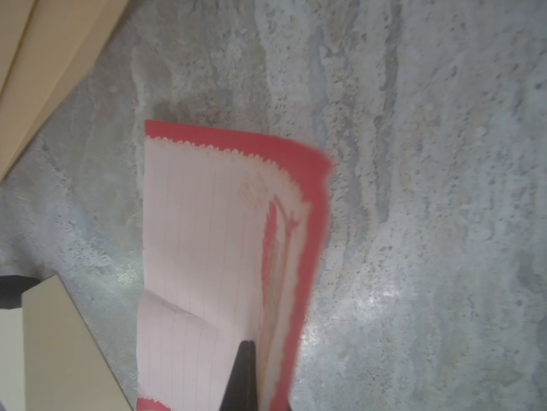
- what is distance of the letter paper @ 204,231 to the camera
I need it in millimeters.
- About 118 mm from the camera.
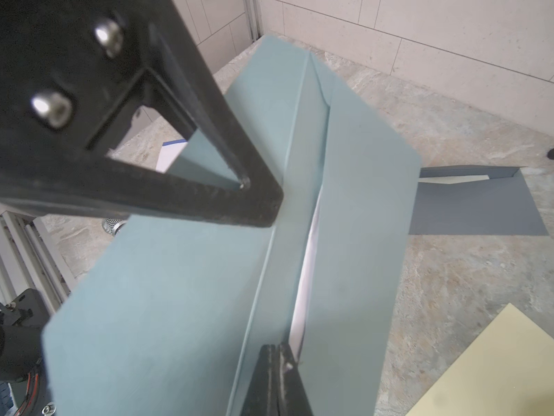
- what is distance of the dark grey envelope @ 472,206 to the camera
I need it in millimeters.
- About 369 mm from the camera.
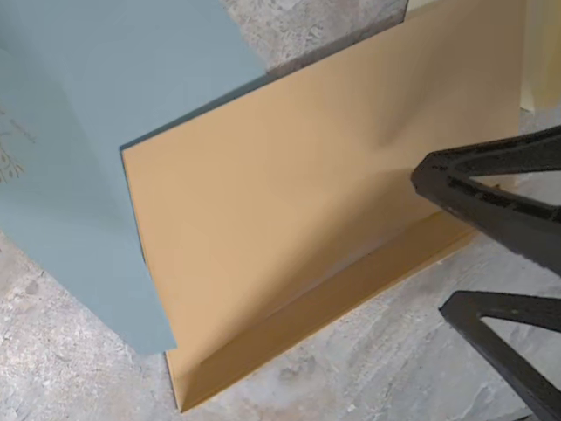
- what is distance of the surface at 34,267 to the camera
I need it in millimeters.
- About 186 mm from the camera.
